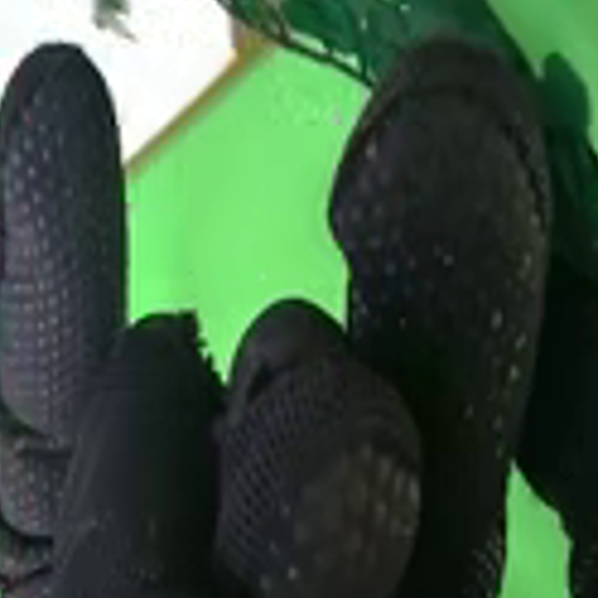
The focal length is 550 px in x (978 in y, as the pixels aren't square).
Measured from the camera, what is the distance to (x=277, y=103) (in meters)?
1.26

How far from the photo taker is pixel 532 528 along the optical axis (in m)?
1.35

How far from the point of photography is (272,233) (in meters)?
1.26

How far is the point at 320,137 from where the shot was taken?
1261 millimetres

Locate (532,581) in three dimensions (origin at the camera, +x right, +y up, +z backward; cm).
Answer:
(57.6, -39.3, -135.0)

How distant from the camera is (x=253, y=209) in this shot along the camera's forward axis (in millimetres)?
1257

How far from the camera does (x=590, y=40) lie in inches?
53.11

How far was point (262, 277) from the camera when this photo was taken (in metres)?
1.26

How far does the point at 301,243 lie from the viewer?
1.26m

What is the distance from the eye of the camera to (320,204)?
1.26 metres

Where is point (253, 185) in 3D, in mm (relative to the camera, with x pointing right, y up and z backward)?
(-106, 144, -1256)
